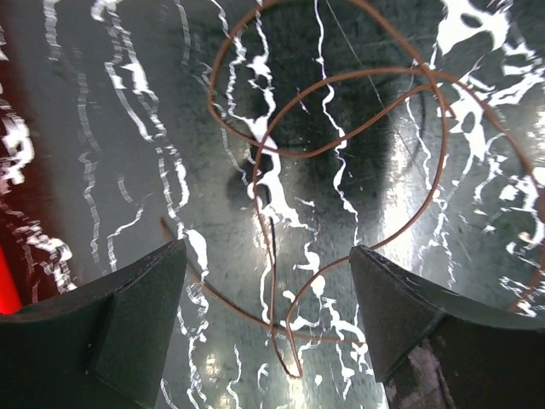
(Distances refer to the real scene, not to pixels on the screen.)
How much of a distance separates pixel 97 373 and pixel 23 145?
0.18 metres

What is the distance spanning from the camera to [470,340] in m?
0.06

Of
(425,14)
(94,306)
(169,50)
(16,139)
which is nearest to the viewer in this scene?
(94,306)

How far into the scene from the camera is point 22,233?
0.22m

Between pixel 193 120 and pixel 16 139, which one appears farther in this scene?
pixel 16 139

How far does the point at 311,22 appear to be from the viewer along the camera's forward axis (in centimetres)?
15.0

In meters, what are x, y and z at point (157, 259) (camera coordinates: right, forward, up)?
(-0.040, 0.113, -0.018)

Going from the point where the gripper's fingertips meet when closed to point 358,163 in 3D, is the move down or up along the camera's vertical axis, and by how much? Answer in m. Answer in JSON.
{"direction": "up", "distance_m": 0.042}

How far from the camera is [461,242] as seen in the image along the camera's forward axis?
0.17 meters

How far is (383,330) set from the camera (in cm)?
10.6

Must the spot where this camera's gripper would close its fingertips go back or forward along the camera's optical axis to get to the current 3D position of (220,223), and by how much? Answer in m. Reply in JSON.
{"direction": "forward", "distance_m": 0.046}

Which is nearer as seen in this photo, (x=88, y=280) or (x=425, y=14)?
(x=425, y=14)

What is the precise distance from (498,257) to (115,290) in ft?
0.60

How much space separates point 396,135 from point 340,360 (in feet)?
0.48

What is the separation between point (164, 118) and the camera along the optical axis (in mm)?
178

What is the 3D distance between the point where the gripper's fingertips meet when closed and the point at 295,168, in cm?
5.0

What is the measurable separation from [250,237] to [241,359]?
96 mm

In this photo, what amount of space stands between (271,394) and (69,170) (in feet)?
0.66

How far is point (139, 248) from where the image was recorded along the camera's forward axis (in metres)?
0.21

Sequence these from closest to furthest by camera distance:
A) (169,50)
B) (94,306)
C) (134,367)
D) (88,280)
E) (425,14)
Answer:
1. (94,306)
2. (134,367)
3. (425,14)
4. (169,50)
5. (88,280)

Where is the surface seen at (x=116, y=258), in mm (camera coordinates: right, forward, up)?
(-103, 217, -33)

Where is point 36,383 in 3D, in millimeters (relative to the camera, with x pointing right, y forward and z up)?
(-43, 59, -32)

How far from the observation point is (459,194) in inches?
6.55

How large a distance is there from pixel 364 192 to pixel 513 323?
0.12m

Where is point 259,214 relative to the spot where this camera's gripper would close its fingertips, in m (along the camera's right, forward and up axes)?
(-0.006, 0.039, 0.016)

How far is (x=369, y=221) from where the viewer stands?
0.18 meters

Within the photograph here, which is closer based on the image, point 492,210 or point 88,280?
point 492,210
